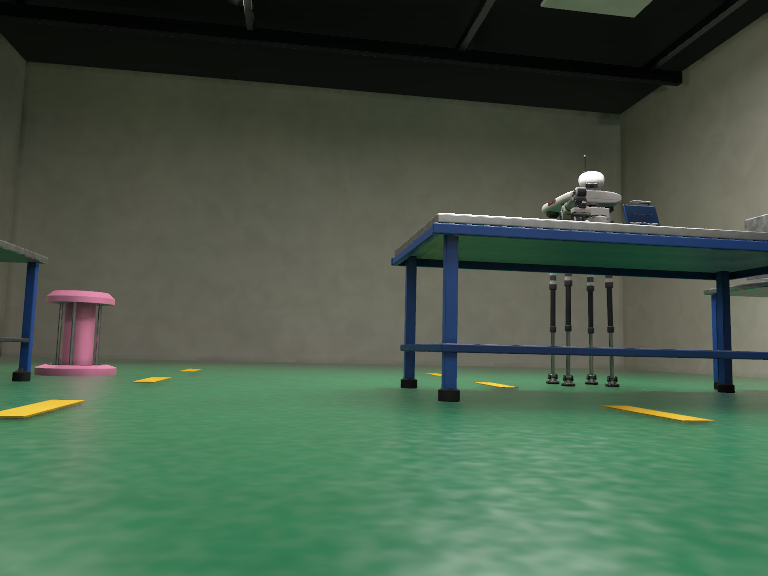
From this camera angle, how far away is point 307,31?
8187 millimetres

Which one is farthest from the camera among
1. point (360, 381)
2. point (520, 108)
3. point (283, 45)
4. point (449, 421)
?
point (520, 108)

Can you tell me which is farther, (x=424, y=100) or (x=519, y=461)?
(x=424, y=100)

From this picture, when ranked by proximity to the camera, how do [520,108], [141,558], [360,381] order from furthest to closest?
[520,108] > [360,381] > [141,558]

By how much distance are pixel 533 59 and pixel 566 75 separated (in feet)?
3.35

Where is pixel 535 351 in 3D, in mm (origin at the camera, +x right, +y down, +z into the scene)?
(698, 293, 2846)

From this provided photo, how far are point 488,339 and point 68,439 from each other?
8.90 metres

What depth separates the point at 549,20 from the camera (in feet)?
25.51

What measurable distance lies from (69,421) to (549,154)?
32.213ft

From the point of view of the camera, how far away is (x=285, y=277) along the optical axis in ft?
31.37

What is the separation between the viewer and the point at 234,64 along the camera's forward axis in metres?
9.20

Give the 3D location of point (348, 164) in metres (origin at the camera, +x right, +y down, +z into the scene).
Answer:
(-0.569, -1.979, 9.892)

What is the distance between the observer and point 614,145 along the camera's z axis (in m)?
10.67

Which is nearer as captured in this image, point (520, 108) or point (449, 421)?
point (449, 421)

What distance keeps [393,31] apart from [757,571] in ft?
27.36

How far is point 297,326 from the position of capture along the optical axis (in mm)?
9521

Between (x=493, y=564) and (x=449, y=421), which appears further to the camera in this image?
(x=449, y=421)

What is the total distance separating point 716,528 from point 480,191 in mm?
9649

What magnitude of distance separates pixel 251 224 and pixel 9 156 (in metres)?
3.50

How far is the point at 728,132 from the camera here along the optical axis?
8054 mm

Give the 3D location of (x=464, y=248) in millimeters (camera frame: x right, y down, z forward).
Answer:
(451, -221, 3457)

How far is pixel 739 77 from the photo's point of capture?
789.4cm

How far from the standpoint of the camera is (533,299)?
10.17 meters
